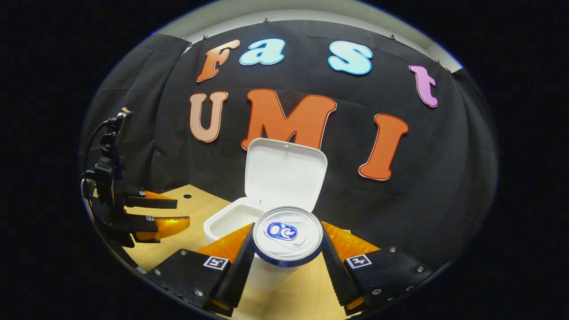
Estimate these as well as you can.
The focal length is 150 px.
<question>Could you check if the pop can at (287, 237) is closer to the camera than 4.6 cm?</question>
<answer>No</answer>
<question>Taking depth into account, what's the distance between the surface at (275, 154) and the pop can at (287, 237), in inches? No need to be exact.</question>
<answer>9 in</answer>
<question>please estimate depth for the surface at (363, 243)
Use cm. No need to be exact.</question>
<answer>9 cm</answer>
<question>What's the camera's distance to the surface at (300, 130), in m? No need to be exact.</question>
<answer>0.50 m</answer>
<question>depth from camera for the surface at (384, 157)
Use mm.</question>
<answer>437 mm</answer>
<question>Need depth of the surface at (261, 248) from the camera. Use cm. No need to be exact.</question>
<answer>10 cm</answer>
